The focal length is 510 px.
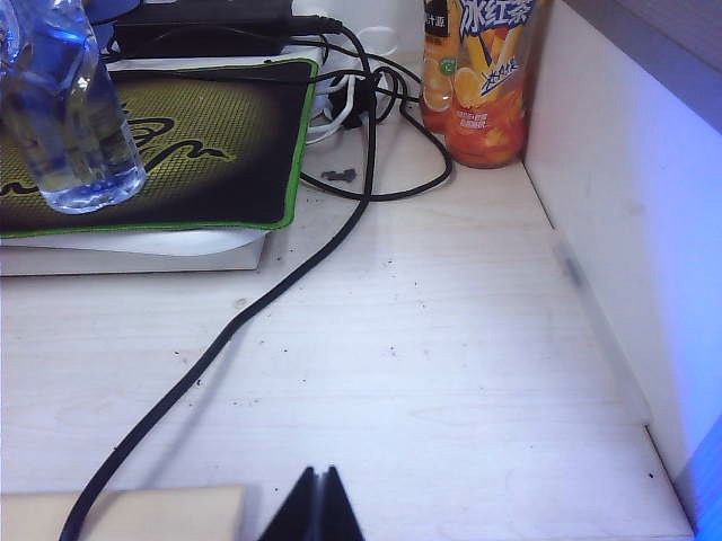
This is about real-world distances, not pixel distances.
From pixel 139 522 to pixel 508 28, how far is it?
36.9cm

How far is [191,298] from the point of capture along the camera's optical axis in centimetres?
32.8

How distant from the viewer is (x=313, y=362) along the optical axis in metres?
0.285

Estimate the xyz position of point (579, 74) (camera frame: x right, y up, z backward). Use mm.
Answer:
(132, 121, -321)

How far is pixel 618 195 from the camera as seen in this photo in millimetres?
275

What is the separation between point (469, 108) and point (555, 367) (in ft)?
0.741

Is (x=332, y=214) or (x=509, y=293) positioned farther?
(x=332, y=214)

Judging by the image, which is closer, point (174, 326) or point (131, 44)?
point (174, 326)

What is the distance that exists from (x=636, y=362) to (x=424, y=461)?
12.0 cm

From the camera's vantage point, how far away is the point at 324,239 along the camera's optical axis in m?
0.371

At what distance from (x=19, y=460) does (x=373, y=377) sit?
0.580 ft

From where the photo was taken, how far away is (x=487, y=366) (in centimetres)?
27.8

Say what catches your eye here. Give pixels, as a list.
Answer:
- black cable [282, 283]

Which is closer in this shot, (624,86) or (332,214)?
(624,86)

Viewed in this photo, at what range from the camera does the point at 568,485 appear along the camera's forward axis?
22.7 cm

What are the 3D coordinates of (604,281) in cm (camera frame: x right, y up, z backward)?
(13.5, -0.7, -29.5)

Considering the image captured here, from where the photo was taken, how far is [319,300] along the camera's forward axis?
12.69 inches

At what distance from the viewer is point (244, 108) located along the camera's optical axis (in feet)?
1.274
